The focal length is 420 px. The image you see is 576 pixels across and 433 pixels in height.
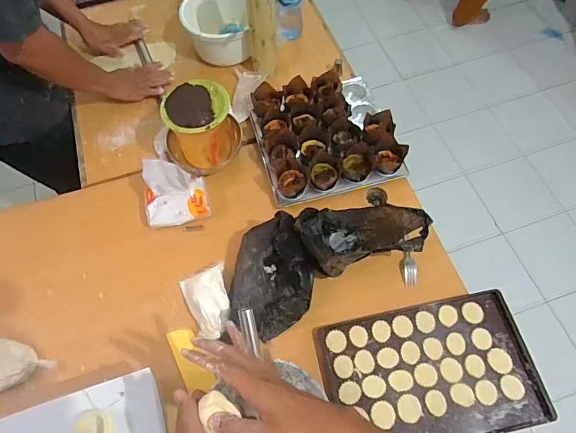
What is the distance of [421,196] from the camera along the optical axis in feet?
6.650

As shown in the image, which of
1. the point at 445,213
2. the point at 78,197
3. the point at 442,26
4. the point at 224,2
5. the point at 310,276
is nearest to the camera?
the point at 310,276

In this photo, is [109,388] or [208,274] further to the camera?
[208,274]

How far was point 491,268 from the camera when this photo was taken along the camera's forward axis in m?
1.836

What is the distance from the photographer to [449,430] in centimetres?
73.5

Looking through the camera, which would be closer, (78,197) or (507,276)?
(78,197)

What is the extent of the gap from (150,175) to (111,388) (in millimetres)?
408

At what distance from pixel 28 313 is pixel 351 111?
2.720 feet

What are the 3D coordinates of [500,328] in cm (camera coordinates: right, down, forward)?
(40.7, 21.5, 80.5)

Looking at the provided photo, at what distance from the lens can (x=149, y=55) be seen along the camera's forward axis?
3.754ft

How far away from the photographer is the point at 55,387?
782 mm

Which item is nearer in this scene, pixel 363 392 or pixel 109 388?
pixel 109 388

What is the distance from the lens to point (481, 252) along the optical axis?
1860 mm

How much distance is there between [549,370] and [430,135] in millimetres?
1067

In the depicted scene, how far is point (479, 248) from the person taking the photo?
73.08 inches

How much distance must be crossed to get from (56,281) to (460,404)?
81.4cm

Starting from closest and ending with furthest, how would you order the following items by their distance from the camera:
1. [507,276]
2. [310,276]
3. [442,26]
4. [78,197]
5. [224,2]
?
[310,276] < [78,197] < [224,2] < [507,276] < [442,26]

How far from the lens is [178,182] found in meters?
0.860

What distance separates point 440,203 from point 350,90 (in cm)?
110.2

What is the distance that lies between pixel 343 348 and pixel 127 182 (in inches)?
24.00

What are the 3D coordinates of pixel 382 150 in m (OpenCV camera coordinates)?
(0.216, -0.152, 0.960)

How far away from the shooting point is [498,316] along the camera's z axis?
81.2 cm

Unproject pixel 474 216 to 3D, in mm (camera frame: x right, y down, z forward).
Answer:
(809, 1, 1814)
